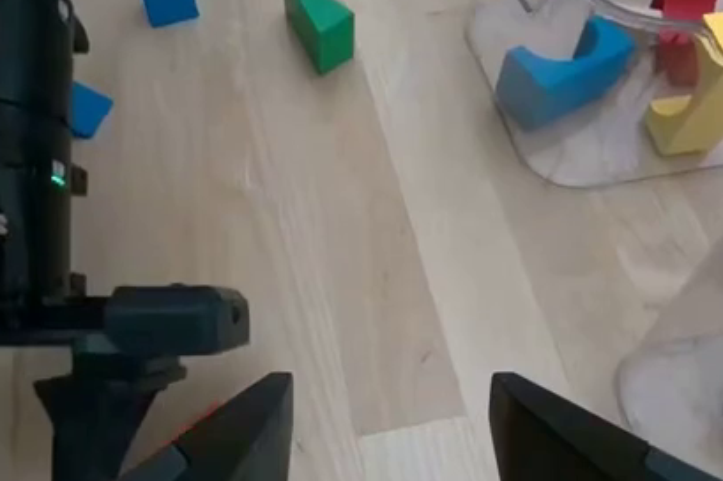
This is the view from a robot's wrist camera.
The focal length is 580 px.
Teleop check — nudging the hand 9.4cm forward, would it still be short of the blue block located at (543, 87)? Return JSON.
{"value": true}
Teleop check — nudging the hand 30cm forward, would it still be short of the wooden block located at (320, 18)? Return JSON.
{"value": false}
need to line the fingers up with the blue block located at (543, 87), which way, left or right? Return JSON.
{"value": "right"}
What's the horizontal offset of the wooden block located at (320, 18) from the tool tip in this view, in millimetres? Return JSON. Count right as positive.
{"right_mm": -21}
